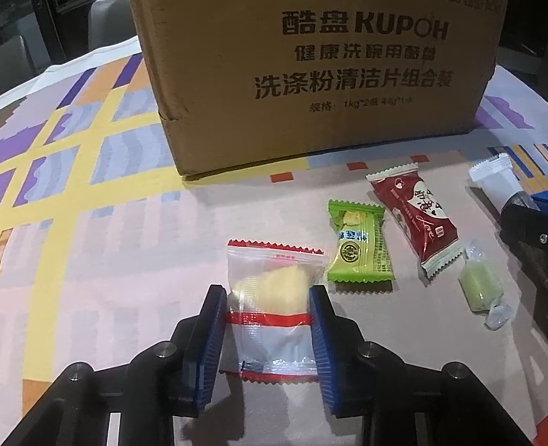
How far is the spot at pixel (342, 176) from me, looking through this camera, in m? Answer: Approx. 0.182 metres
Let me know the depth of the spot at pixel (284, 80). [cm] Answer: Approx. 14.4 centimetres
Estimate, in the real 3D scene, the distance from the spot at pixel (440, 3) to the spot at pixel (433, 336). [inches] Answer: Approx. 6.9 inches
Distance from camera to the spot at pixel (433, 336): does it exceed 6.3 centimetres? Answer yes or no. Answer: Yes
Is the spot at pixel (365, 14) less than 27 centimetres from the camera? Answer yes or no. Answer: Yes
